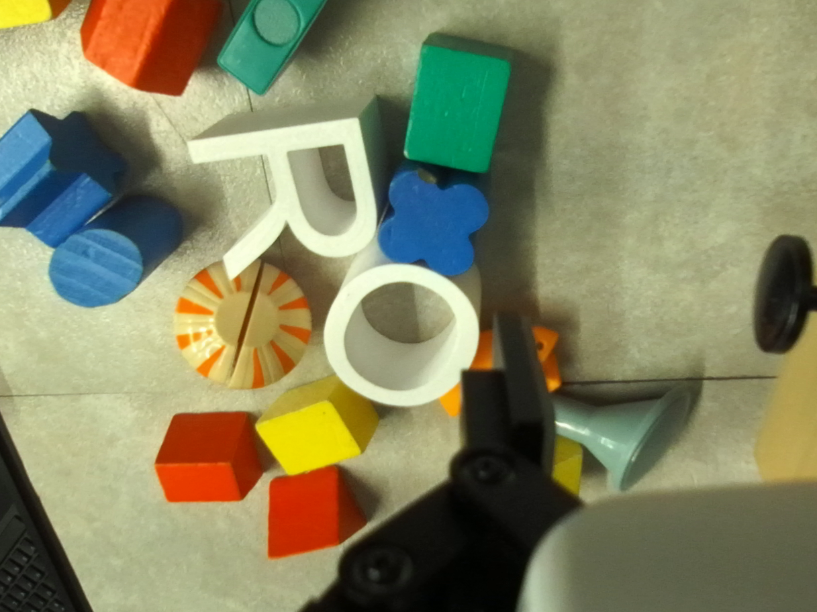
[request] Putting the orange toy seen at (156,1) into the spot the green block seen at (464,68) currently occupies means moving it which way in the image, right or left?
[reply] Right.
[request] First claim: the black knob is closer to the camera than the blue clover-shaped block seen at (438,217). Second claim: the blue clover-shaped block seen at (438,217) is closer to the camera than the black knob. Which should be accepted, the second claim or the first claim?
[reply] The first claim.
[request] From the camera's view, which side of the black knob should you push, left or right, to slide it away from the blue clover-shaped block seen at (438,217)?
[reply] Left.
[request] If the robot kept only the right half of the image, would the orange toy still be visible?
[reply] No.
[request] To tow the black knob closer to the centre of the photo, which side of it should the rope be tied to, right or left?
[reply] Left.
